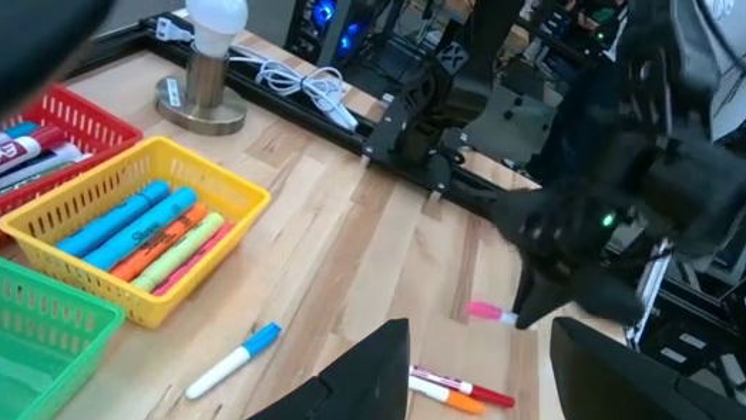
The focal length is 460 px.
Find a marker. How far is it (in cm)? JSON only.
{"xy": [264, 336], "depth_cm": 36.5}
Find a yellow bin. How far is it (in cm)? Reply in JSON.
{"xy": [46, 219], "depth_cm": 31.7}
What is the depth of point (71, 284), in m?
0.30
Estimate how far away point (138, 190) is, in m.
0.40
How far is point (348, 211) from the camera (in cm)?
53.9
